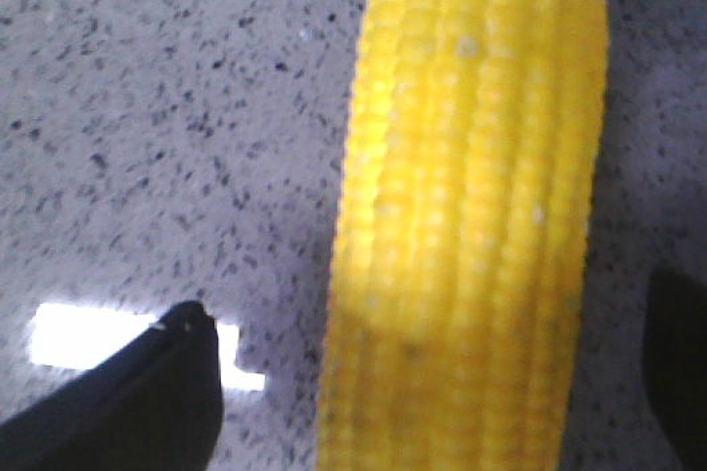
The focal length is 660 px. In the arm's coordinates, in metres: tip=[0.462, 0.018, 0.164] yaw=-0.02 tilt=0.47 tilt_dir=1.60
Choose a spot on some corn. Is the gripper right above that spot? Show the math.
Corn: at (474, 129)
Where the gripper would land: (441, 344)
Offset right in the picture ≈ 0.007 m
Offset up in the picture ≈ 0.037 m
Picture right, in the arm's axes = (cos(yaw), sin(yaw)) = (cos(-0.02), sin(-0.02)) = (1.000, -0.020)
Picture up, in the arm's axes = (-sin(yaw), cos(yaw)) = (0.020, 1.000)
Move = offset right × picture right + offset up × picture up = 0.007 × (1.000, -0.020) + 0.037 × (0.020, 1.000) = (0.008, 0.037) m
Target = tip + move = (0.462, 0.018) + (0.008, 0.037) = (0.470, 0.055) m
Distance to move = √(0.008² + 0.037²) = 0.038 m
Lined up (within 0.02 m)? 0.038 ≥ 0.02, so no
